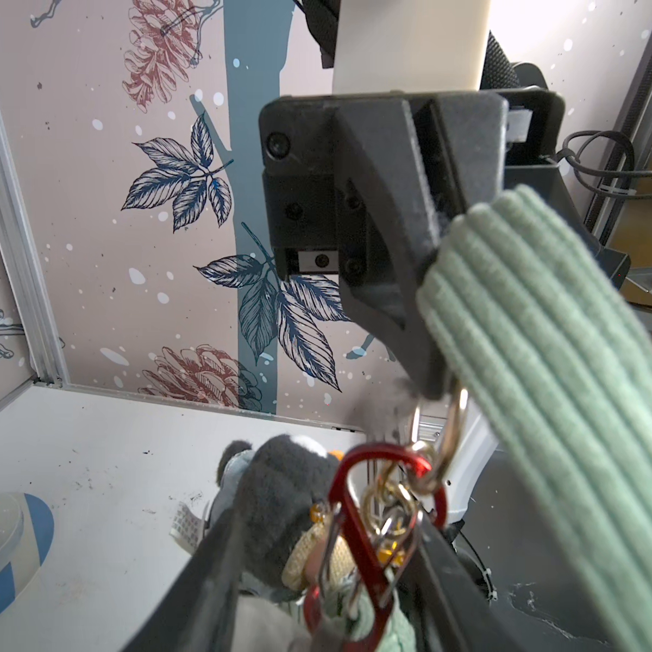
Along the gripper frame's vertical axis, how far is the red carabiner from where the gripper points? Tell me briefly.
Estimate: 2.0 cm up.

What's the lateral misalignment of the red carabiner relative to the jaws? Reply in plain English.
2.0 cm to the right to line up with the red carabiner.

What's the z-distance of the red carabiner from the camera? Tell me briefly.
About 8.8 cm from the camera.

